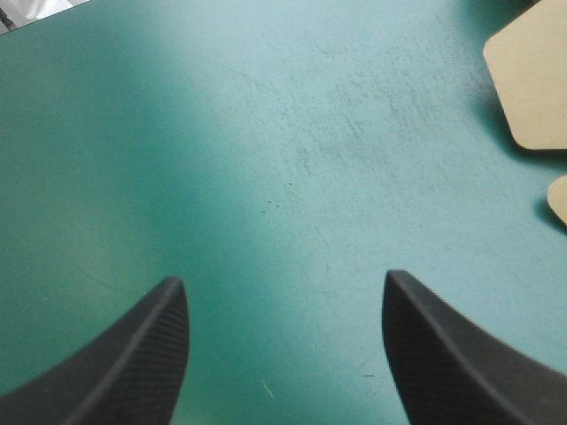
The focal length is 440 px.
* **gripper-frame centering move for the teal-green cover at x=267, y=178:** 1 cm to the left and 8 cm down
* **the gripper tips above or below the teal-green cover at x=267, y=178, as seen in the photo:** below
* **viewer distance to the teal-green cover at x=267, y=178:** 48 cm
